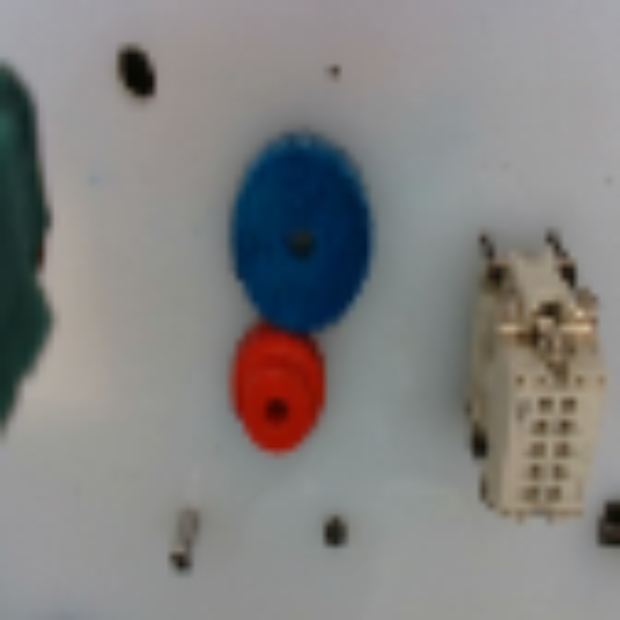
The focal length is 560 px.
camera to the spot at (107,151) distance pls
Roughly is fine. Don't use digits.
twenty-eight centimetres
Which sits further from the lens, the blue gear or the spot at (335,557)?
the spot at (335,557)
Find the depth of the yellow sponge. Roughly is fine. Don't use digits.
not visible
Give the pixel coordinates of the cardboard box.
not in view
